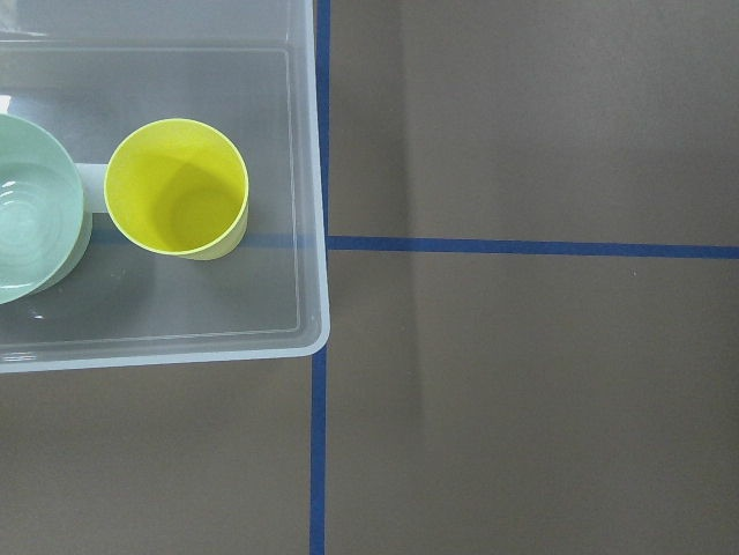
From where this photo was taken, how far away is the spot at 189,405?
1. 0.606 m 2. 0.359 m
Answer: 2.
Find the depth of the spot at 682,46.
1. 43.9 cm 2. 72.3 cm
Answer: 1.
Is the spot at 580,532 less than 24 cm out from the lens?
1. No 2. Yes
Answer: 1.
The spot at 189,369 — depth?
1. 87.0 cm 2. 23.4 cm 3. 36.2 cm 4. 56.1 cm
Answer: 3.
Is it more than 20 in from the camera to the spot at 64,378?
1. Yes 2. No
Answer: 2.
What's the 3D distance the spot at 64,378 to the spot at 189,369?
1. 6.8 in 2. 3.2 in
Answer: 2.
